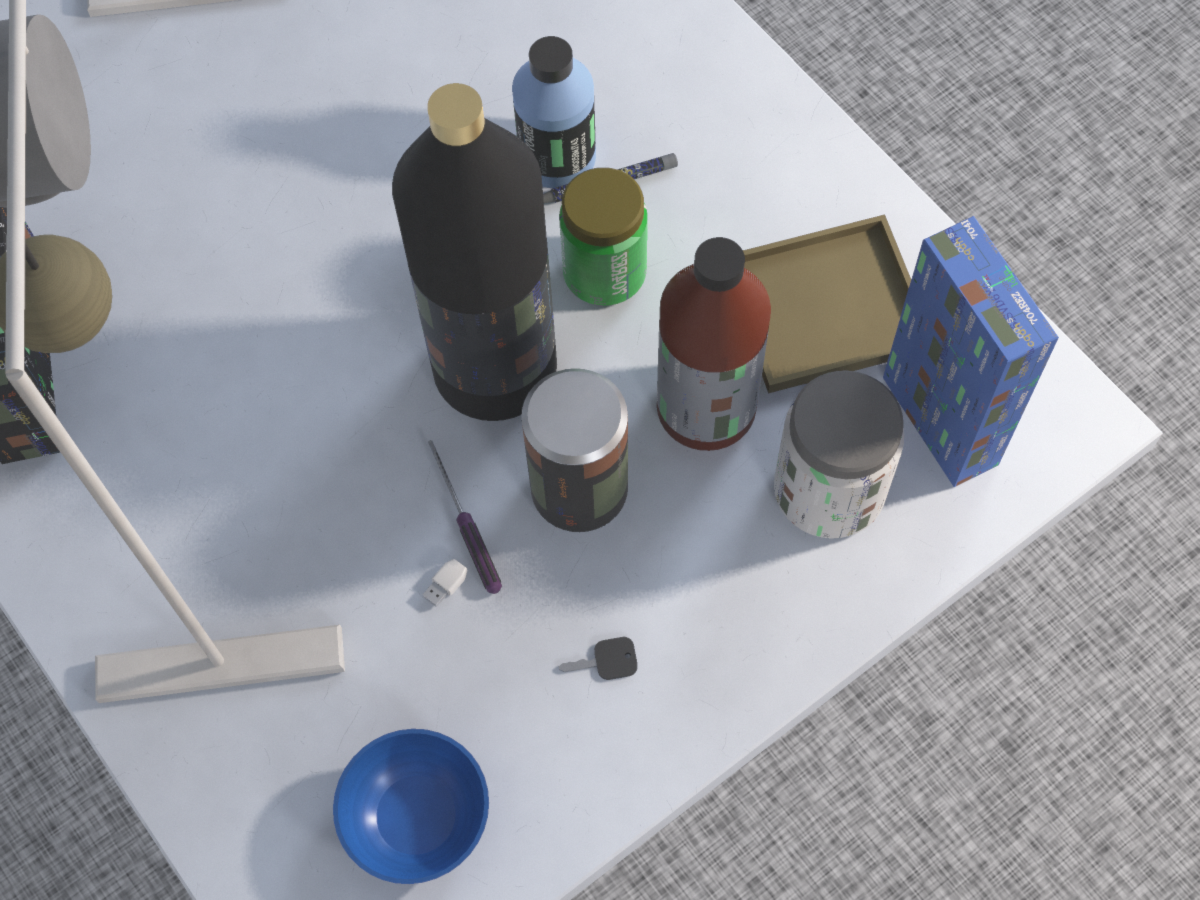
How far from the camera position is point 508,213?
101.6cm

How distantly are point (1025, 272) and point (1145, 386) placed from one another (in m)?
0.212

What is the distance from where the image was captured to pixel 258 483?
1.216 meters

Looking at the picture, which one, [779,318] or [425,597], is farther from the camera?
[779,318]

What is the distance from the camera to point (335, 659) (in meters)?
1.151

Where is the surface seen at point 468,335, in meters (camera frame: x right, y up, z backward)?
(-0.083, 0.072, -1.117)

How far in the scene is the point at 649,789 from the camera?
1125mm

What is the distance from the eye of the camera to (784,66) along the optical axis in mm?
1350

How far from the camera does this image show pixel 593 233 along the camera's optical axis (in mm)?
1181

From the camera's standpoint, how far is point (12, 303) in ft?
2.564

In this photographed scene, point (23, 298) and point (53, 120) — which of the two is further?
point (53, 120)

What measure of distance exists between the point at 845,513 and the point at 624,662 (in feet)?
0.567

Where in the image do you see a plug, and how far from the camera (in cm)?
(445, 582), 117.4 cm

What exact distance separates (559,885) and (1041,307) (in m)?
1.386

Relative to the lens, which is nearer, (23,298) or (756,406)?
(23,298)

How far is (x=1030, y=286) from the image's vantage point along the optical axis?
2285 mm

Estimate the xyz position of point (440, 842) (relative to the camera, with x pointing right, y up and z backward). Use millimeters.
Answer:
(-100, -245, -1110)

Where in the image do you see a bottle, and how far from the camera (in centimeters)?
(556, 111), 122.6 centimeters

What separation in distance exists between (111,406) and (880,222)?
561 mm
